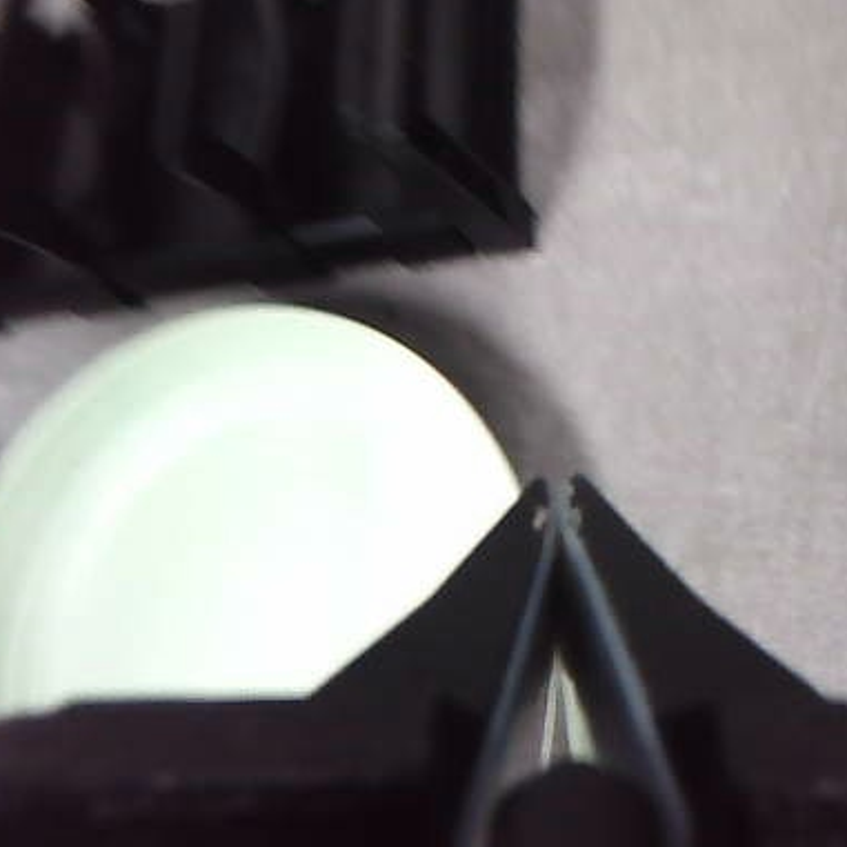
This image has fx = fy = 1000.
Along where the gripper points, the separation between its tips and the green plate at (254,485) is 16.1 cm.
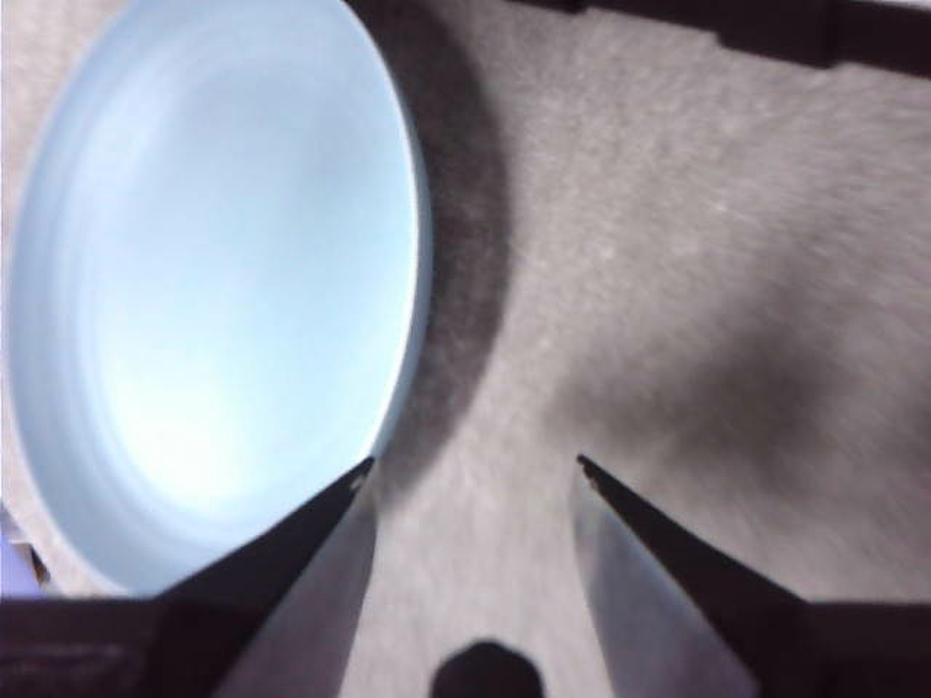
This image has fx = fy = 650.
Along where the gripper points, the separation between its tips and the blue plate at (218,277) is 11.7 cm.
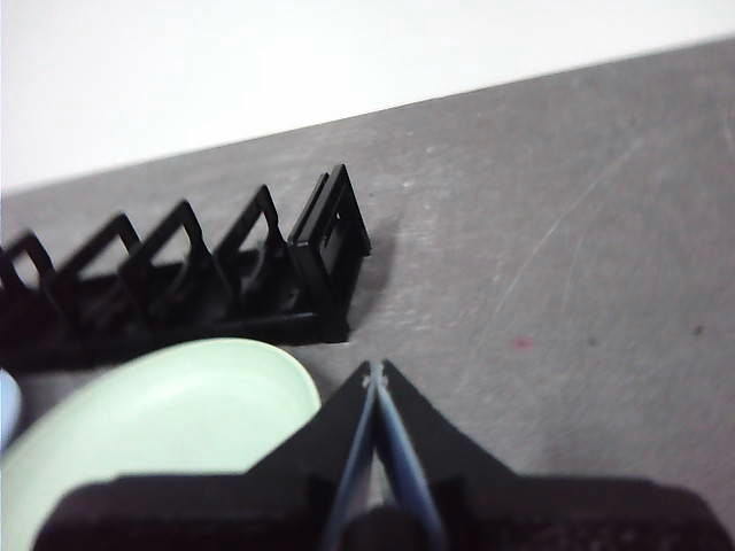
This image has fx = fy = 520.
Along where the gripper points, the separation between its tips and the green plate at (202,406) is 17.3 cm.
